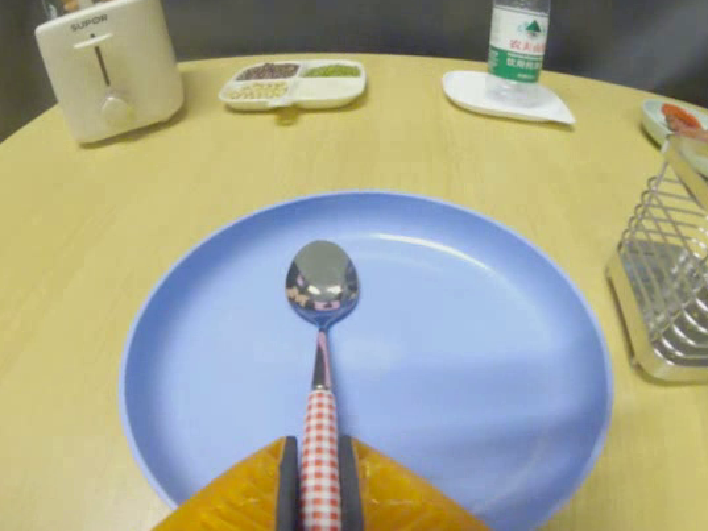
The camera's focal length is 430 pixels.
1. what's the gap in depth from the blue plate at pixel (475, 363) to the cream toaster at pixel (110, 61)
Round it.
Roughly 13 cm farther from the camera.
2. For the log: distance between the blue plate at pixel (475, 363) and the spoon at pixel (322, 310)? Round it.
About 8 cm.
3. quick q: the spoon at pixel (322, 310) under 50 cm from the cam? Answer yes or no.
yes
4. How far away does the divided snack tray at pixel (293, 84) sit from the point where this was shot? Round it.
Close to 44 cm.
